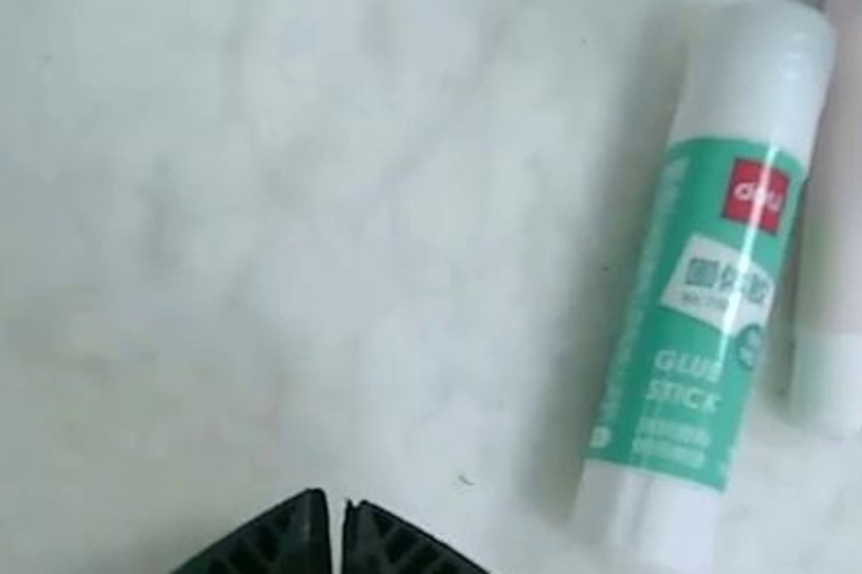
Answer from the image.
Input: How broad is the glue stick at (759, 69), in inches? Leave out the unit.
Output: 1.0
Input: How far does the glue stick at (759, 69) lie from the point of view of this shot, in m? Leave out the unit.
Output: 0.173
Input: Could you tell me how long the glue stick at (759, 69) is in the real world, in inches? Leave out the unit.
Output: 4.2
